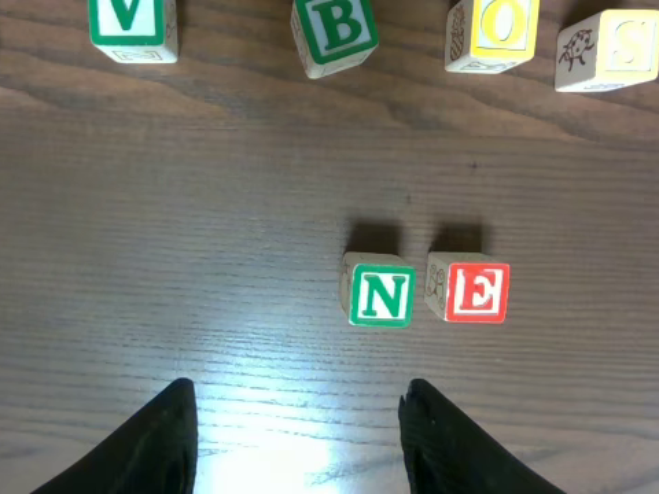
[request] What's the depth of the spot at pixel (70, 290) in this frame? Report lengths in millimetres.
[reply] About 220 millimetres
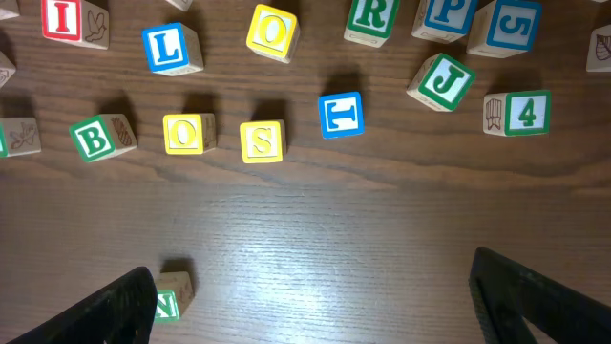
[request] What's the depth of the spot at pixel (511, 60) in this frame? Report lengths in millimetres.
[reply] About 235 millimetres
